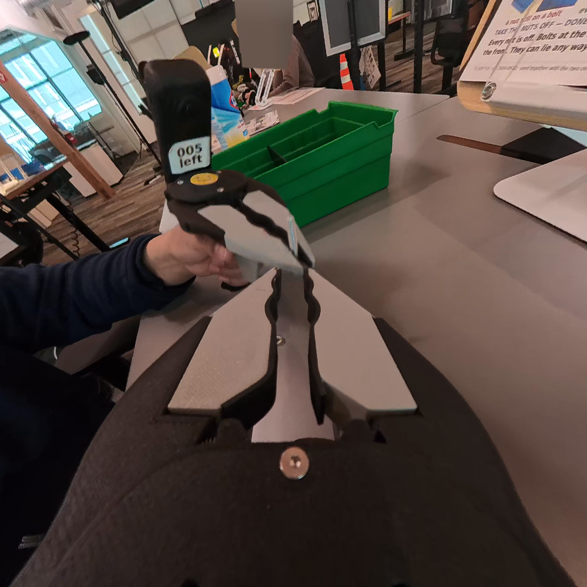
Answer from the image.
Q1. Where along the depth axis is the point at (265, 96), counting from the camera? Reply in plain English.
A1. Maybe 4.1 feet.

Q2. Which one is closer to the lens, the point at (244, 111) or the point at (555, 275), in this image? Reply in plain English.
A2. Looks like the point at (555, 275).

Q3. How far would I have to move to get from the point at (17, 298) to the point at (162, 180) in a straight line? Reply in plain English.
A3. It's about 15.3 feet.

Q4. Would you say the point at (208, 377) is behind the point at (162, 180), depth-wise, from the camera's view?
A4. No

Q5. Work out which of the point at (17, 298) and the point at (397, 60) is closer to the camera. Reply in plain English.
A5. The point at (17, 298) is in front.

